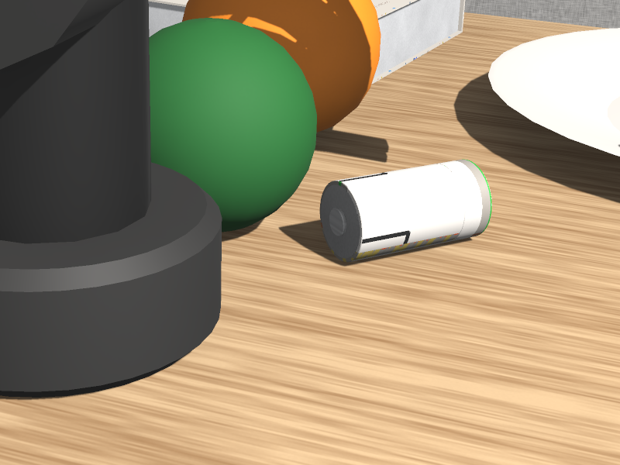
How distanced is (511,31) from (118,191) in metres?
0.42

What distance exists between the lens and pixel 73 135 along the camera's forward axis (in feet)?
0.95

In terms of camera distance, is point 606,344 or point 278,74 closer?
point 606,344

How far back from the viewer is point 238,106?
0.36 metres

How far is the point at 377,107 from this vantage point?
0.53m

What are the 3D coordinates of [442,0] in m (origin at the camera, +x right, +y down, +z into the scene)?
(0.071, -0.124, 0.638)

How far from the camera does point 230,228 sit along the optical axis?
382mm

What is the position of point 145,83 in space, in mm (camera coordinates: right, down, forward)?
(-42, -38, 306)

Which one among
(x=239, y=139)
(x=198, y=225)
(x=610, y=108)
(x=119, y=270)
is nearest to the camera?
(x=119, y=270)

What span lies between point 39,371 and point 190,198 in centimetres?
6.7

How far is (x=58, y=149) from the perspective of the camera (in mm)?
289

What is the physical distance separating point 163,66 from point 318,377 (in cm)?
11.1

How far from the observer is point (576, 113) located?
0.50m

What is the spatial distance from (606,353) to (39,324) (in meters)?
0.15

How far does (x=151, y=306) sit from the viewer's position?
0.30 m

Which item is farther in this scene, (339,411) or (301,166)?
(301,166)

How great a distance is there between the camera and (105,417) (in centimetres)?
29.0

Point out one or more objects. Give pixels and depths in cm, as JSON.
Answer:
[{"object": "ball", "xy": [231, 115], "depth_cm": 35.5}]
